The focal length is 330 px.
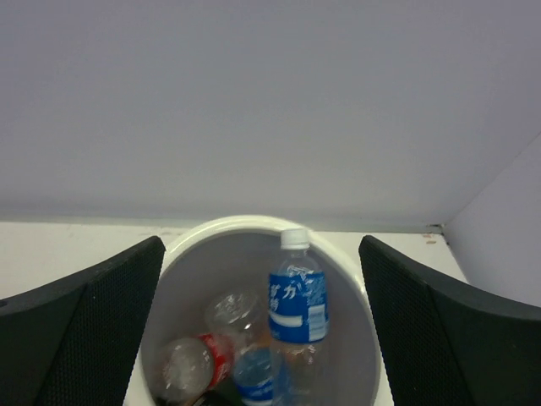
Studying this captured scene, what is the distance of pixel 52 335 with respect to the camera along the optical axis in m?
0.08

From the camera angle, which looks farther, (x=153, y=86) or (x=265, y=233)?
(x=153, y=86)

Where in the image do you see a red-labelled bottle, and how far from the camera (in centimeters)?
(199, 362), 37.5 centimeters

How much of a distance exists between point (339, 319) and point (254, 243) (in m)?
0.13

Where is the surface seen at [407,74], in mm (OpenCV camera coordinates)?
(210, -210, 525)

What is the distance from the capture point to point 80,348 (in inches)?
3.52

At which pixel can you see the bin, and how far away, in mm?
(222, 231), 360 mm

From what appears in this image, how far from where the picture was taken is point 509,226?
737 mm

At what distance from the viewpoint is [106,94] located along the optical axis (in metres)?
0.47

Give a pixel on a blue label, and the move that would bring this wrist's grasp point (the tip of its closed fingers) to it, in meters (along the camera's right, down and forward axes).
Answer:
[297,296], offset (0.031, 0.069, 0.189)

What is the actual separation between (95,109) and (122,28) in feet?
0.44

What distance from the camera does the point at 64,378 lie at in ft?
0.27

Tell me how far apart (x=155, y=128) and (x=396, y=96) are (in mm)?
402

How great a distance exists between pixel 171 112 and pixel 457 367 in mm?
517

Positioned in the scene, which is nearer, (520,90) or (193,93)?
(193,93)

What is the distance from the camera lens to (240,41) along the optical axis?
44.6cm

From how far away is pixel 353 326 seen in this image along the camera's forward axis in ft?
1.15

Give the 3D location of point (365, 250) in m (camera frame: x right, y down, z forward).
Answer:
(0.040, 0.020, 0.145)

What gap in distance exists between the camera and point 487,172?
0.75 metres

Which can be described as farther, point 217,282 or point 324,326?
point 217,282
